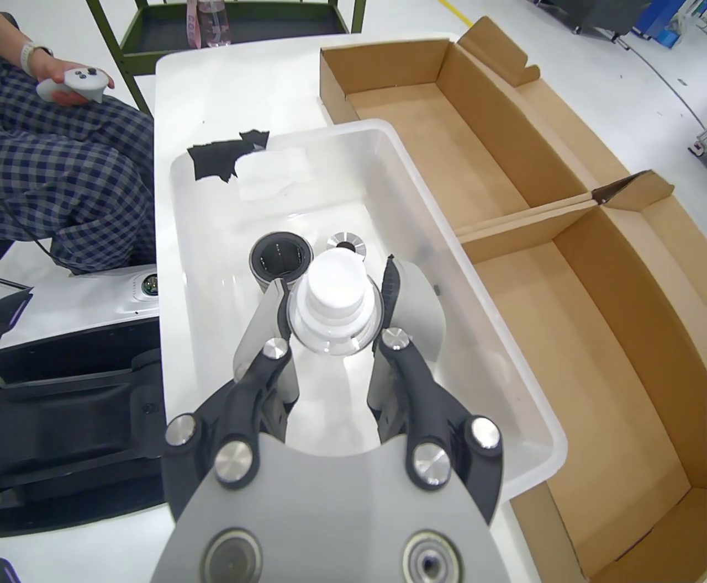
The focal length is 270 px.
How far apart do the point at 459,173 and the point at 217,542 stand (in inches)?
16.11

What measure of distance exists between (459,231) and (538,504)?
0.217 metres

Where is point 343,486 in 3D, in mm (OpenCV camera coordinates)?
(0, 43, 54)

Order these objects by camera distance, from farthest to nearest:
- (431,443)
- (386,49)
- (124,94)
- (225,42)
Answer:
(124,94), (225,42), (386,49), (431,443)

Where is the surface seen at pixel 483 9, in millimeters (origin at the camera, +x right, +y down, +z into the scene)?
(1299, -2518, 2159)

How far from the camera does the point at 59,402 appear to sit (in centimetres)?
46.0

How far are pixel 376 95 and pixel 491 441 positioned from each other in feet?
1.582

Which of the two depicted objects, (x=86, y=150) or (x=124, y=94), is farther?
(x=124, y=94)

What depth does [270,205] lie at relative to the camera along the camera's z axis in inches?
11.37

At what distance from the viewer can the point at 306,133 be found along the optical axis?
0.756 ft

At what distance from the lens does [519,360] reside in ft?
0.529

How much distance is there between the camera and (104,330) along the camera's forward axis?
1.549 feet

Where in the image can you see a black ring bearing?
(281, 258)

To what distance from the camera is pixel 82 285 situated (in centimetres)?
51.2

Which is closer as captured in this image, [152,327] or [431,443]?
[431,443]

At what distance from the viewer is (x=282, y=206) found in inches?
11.65

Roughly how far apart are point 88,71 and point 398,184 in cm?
59.9

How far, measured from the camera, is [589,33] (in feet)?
7.582
